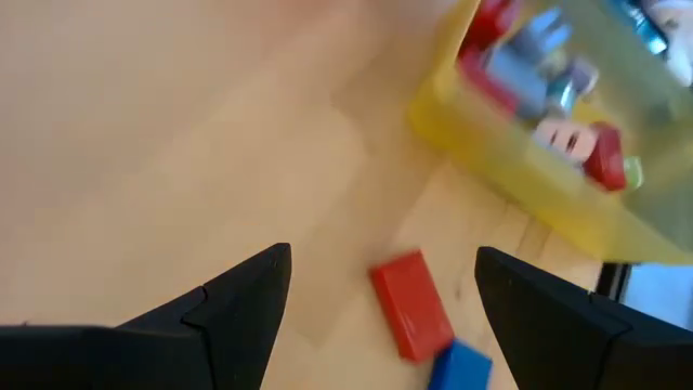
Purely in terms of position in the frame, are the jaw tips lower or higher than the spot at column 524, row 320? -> higher
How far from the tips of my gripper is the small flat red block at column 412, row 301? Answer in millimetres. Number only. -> 121
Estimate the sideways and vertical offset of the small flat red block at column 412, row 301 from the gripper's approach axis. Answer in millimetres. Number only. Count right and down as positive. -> [28, 79]
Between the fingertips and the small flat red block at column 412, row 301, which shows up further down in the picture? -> the small flat red block at column 412, row 301
